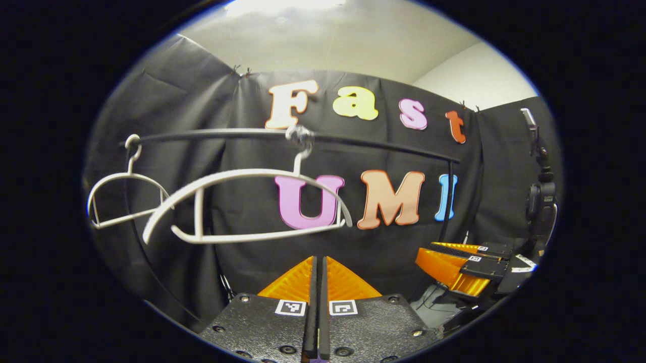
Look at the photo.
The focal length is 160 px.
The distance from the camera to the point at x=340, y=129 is 63.9 cm.
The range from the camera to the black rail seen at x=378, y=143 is 25.7 cm.
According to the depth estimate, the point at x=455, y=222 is 56.5 cm from the camera.
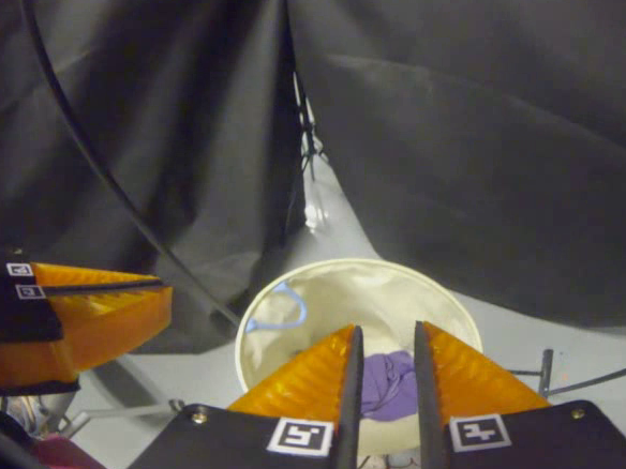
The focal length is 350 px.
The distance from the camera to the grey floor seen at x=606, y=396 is 42.7 cm.
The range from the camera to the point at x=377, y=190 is 57.0 cm.
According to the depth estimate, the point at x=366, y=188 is 58.6 cm from the camera.
